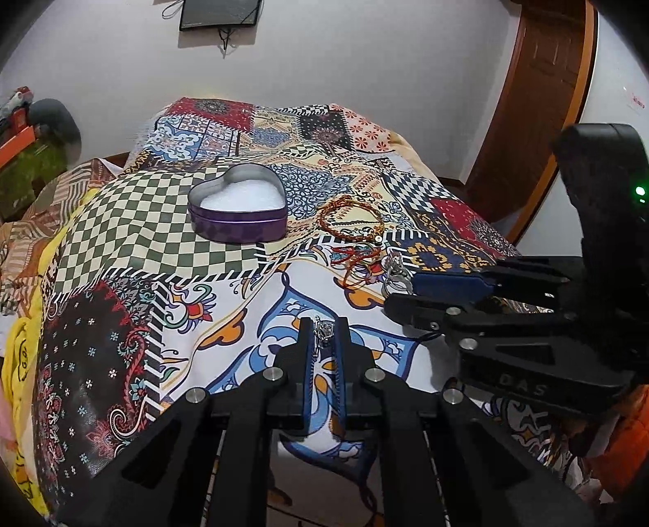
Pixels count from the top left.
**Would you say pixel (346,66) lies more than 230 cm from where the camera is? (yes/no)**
No

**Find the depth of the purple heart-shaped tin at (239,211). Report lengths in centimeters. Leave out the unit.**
20.2

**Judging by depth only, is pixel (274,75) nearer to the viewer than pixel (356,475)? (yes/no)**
No

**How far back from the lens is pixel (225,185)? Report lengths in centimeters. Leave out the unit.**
24.6

